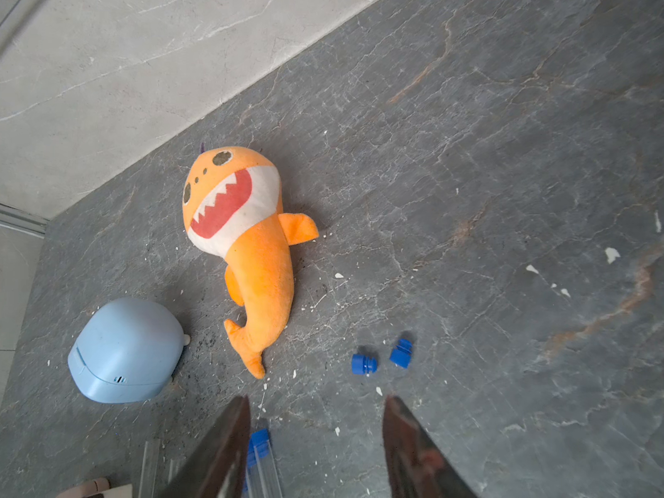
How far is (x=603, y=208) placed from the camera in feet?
0.716

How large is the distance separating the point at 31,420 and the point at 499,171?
750 millimetres

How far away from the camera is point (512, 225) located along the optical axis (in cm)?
23.9

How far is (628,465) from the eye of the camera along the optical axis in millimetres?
177

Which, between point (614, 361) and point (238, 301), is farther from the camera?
point (238, 301)

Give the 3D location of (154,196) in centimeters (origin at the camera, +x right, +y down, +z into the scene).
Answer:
(-31.3, -8.5, 47.6)

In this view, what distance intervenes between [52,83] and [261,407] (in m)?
0.561

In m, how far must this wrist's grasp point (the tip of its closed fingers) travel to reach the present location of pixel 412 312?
0.172

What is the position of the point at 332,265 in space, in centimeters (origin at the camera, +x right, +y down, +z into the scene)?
(-0.1, 1.7, 29.5)

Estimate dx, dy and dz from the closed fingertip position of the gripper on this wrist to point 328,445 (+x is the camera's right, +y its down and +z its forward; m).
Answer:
(0.000, 0.111, 0.151)

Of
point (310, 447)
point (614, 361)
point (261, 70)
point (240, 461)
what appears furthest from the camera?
point (261, 70)

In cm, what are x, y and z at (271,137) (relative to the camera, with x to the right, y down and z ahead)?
(-8.8, -14.8, 39.3)

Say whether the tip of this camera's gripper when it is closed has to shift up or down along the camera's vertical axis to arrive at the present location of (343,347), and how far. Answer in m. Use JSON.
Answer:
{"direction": "down", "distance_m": 0.036}

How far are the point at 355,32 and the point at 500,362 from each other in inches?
15.96

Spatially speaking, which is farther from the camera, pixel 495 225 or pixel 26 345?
pixel 26 345

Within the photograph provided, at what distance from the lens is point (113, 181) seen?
1.834 ft

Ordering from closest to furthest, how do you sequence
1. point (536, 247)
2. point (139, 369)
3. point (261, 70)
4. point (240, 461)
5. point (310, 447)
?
point (240, 461), point (536, 247), point (310, 447), point (139, 369), point (261, 70)

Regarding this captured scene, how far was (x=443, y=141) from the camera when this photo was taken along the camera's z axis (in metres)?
0.285

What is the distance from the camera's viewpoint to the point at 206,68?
0.442 meters

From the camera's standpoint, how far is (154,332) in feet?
0.960

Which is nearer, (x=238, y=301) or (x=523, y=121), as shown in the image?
(x=523, y=121)

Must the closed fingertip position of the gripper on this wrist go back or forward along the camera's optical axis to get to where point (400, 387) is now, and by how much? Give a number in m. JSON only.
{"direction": "forward", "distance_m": 0.142}

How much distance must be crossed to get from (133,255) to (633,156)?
0.611 m

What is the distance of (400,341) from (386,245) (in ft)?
0.280

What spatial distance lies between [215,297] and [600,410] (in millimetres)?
363

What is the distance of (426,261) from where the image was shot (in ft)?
0.846

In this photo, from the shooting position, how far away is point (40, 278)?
0.574 m
